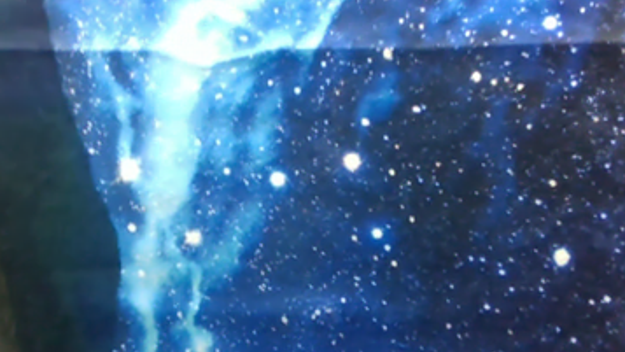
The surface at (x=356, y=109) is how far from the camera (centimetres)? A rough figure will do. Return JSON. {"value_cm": 43}
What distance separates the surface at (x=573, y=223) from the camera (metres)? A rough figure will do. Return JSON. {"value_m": 0.44}
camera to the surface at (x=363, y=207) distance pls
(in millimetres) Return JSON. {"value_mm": 438}
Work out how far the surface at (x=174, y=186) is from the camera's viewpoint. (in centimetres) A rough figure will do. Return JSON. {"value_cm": 44}
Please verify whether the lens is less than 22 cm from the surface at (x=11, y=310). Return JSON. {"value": false}
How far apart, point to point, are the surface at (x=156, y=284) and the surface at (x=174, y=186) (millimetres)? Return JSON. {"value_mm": 57}
